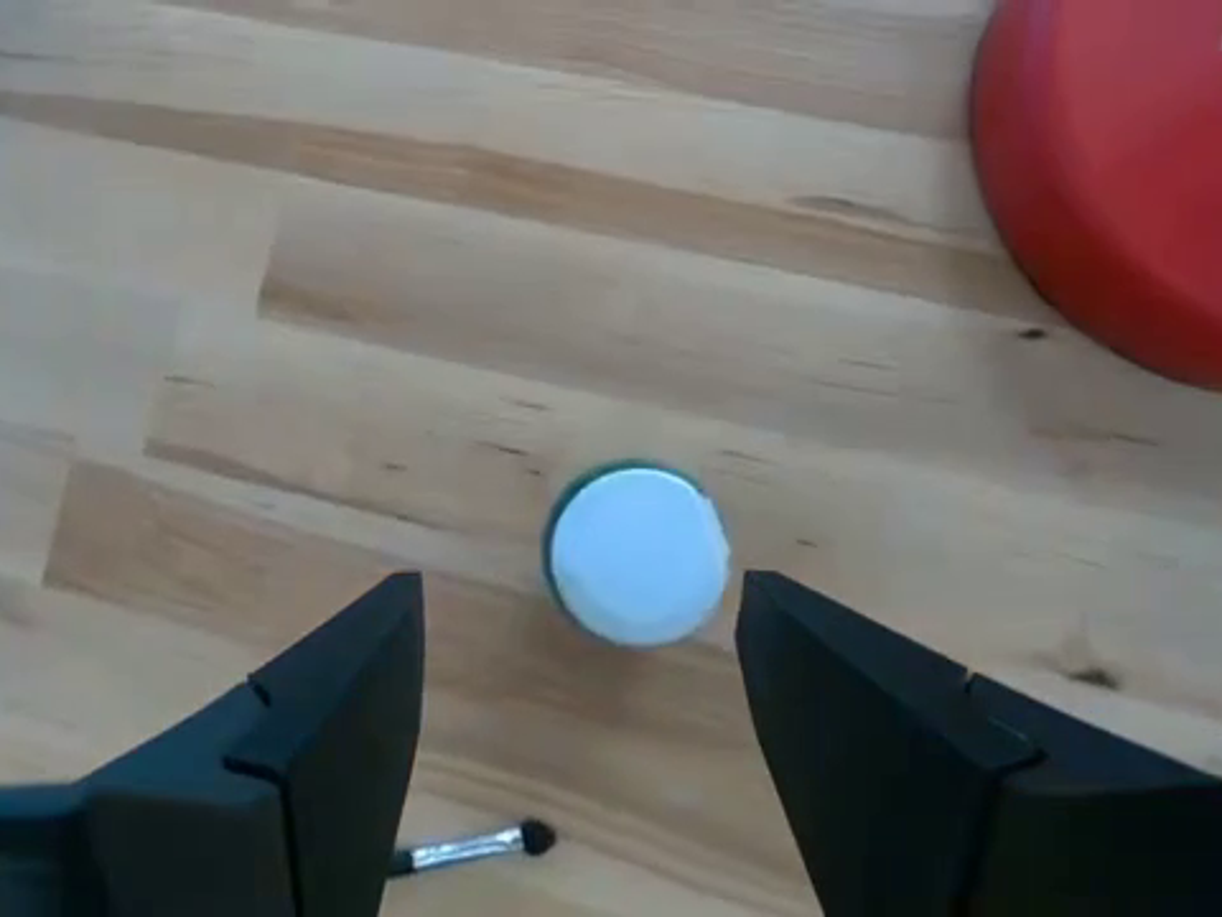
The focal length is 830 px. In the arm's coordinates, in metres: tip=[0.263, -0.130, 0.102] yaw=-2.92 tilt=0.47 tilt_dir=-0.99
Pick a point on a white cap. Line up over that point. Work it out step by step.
White cap: at (637, 548)
Where the gripper would land: (604, 589)
Error right in the image ≈ 0.004 m
Error up in the image ≈ 0.006 m
Image right, in the arm's axes = (cos(yaw), sin(yaw)) = (cos(-2.92), sin(-2.92)) = (-0.976, -0.220)
Image up, in the arm's axes = (-sin(yaw), cos(yaw)) = (0.220, -0.976)
Move = error right · image right + error up · image up = 0.004 · (-0.976, -0.220) + 0.006 · (0.220, -0.976) = (-0.003, -0.007) m
Target = tip + move = (0.263, -0.130) + (-0.003, -0.007) = (0.260, -0.137) m
Length of the move = √((-0.003)² + (-0.007)²) = 0.008 m
Already lined up (within 0.02 m)? 0.008 < 0.02, so yes
